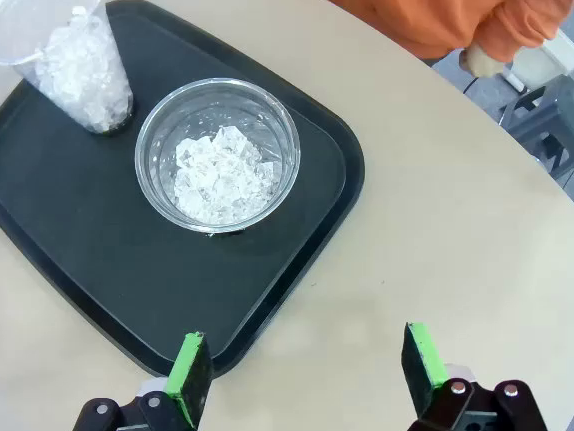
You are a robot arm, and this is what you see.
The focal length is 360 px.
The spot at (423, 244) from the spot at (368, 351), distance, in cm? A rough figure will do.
10
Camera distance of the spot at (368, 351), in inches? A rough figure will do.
11
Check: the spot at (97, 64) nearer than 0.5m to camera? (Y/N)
Y
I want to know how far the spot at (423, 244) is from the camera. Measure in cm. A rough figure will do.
29
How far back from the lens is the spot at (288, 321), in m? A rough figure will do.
0.28
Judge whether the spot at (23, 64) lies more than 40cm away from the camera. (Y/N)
N
